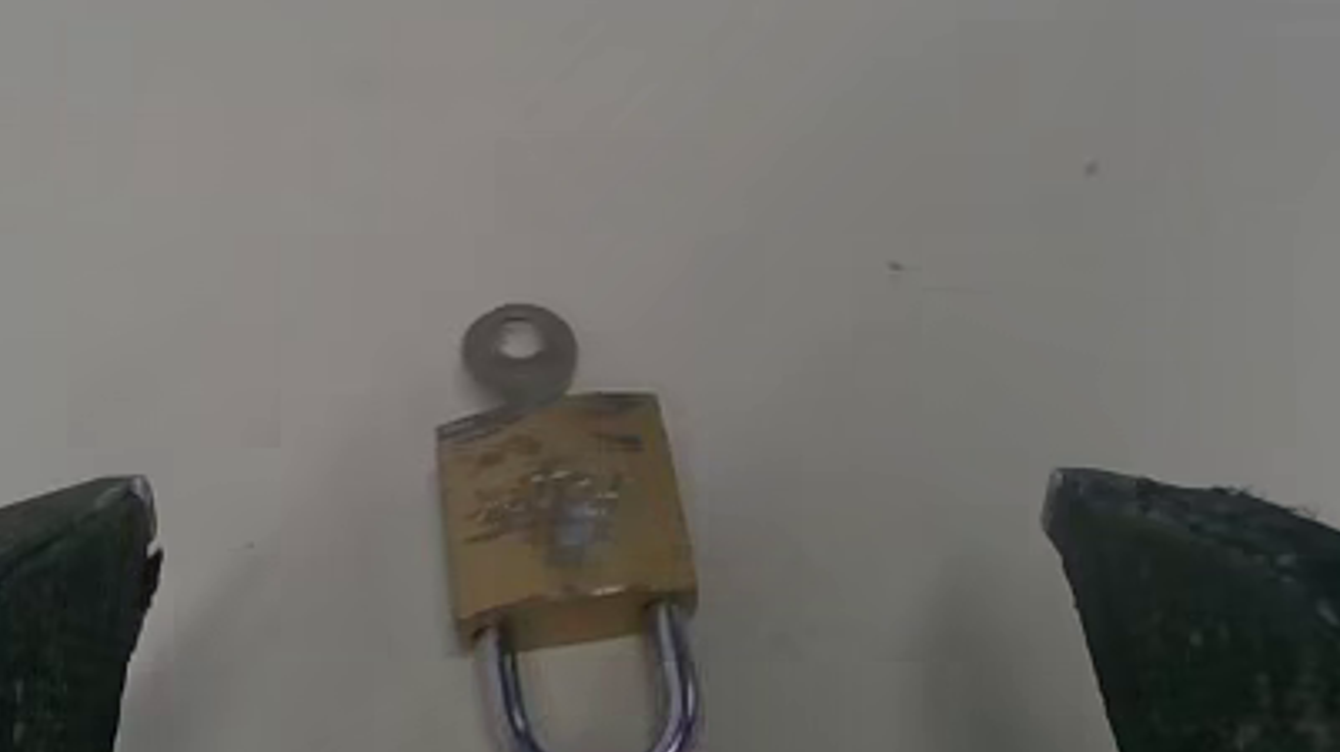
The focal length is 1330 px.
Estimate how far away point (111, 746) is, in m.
0.094
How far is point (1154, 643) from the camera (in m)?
0.087
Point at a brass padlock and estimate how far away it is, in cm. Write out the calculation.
Pixel: (566, 526)
Edge pixels: (448, 571), (691, 547)
Span in pixels = sqrt((691 - 448)**2 + (571 - 547)**2) = 244 px
Real span ~ 2.3 cm
Depth = focal length * real span / span in pixels = 1330 * 2.3 / 244 = 12.5 cm
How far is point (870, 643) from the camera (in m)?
0.123
